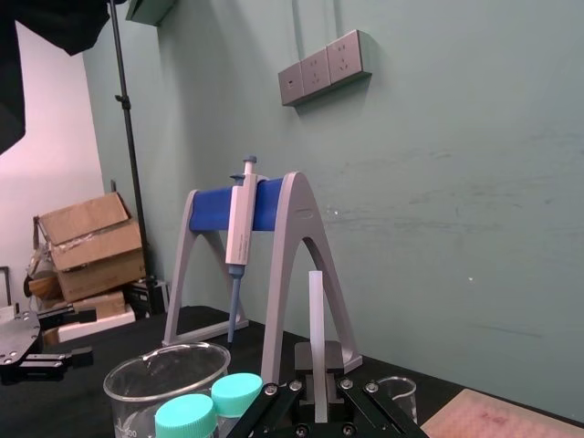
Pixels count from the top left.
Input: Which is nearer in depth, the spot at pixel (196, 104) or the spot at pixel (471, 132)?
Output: spot at pixel (471, 132)
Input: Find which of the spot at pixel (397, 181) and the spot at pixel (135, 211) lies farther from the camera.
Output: spot at pixel (135, 211)
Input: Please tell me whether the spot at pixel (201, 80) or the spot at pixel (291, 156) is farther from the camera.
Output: spot at pixel (201, 80)
